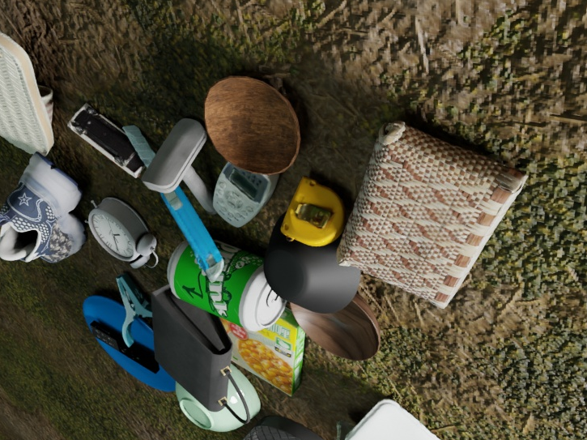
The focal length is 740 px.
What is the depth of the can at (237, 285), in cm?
91.9
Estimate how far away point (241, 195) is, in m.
0.812
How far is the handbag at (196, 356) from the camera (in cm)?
105.3
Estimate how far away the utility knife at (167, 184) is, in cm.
88.6
